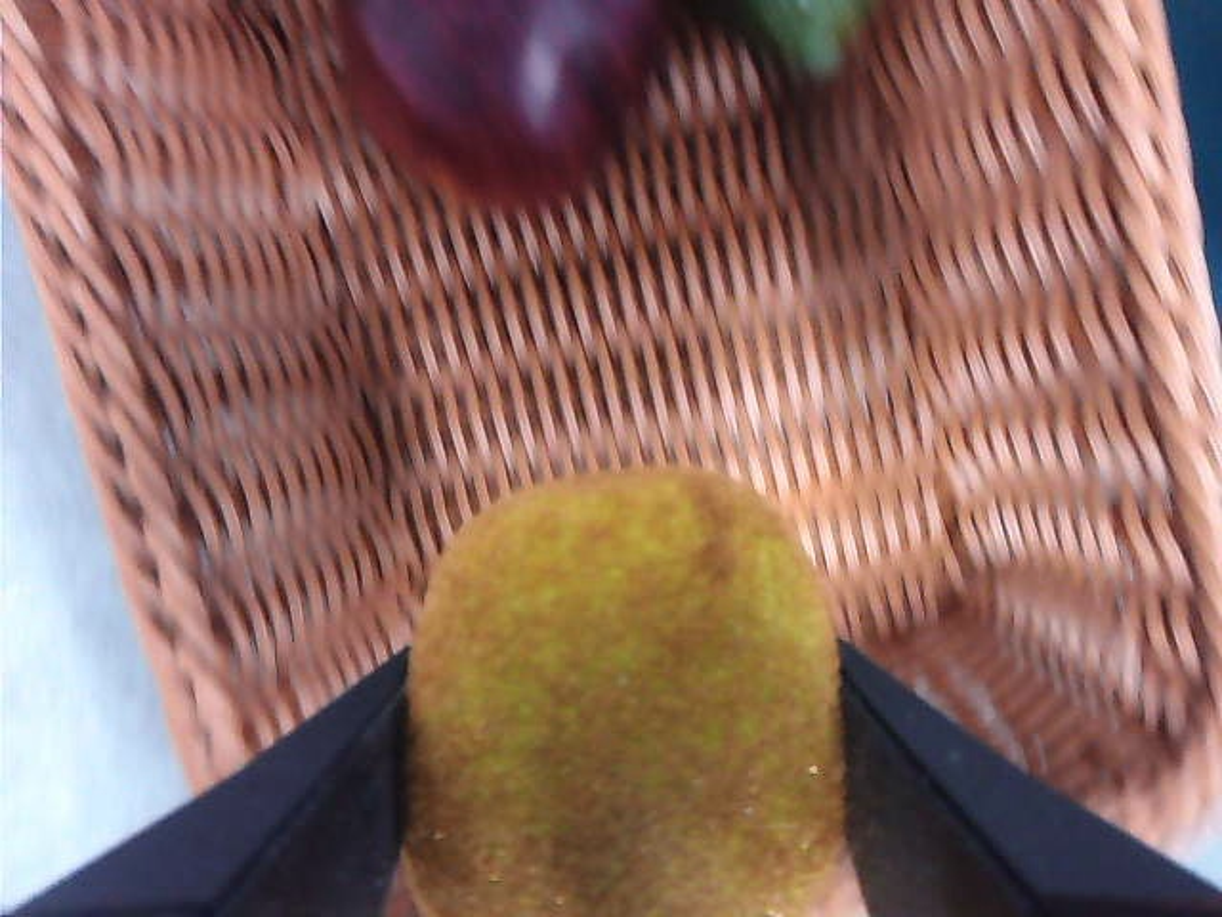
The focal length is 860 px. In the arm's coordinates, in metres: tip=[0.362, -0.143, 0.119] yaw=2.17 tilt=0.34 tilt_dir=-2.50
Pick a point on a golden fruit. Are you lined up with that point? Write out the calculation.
Golden fruit: pixel (627, 692)
Spot straight below the gripper: (632, 667)
Gap right in the picture ≈ 0.000 m
Gap up in the picture ≈ 0.005 m (measured parallel to the ground, though from here the point appears below the landing spot)
Picture right, in the arm's axes = (cos(yaw), sin(yaw)) = (cos(2.17), sin(2.17)) = (-0.564, 0.826)
Picture up, in the arm's axes = (-sin(yaw), cos(yaw)) = (-0.826, -0.564)
Move = gap right × picture right + gap up × picture up = 0.000 × (-0.564, 0.826) + 0.005 × (-0.826, -0.564) = (-0.004, -0.003) m
Target = tip + move = (0.362, -0.143) + (-0.004, -0.003) = (0.358, -0.146) m
Length of the move = √((-0.004)² + (-0.003)²) = 0.005 m
Lined up (within 0.02 m)? 0.005 < 0.02, so yes
